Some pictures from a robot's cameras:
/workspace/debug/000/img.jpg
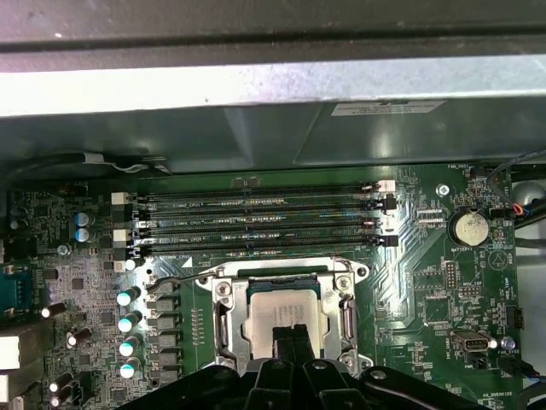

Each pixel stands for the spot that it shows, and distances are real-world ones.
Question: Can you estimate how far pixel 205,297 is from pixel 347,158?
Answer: Around 11.4 centimetres, point to point.

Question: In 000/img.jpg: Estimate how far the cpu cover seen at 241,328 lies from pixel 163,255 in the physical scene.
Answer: Roughly 6.2 centimetres in a straight line.

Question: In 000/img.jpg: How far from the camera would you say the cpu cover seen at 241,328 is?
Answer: The camera is 19.3 centimetres from the cpu cover seen at 241,328.

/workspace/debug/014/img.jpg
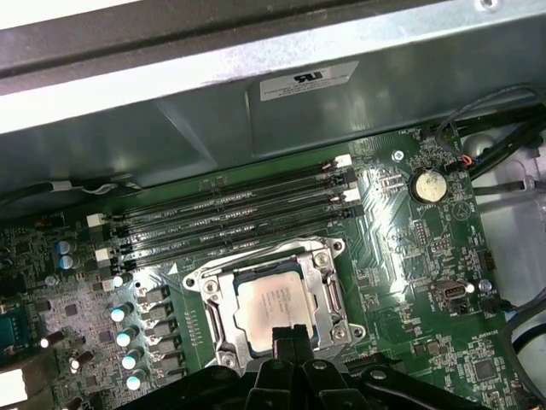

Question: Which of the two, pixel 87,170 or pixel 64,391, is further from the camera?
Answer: Looks like pixel 64,391.

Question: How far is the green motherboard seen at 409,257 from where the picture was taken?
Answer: Maybe 21.5 centimetres.

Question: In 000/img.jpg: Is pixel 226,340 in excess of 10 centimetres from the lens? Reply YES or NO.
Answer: YES

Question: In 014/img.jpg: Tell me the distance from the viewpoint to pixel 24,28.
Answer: The camera is 6.1 centimetres from pixel 24,28.

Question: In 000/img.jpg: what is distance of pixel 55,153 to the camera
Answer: Pixel 55,153 sits about 14.3 centimetres away.

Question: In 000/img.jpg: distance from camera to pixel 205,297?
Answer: I'd say 20.0 centimetres.

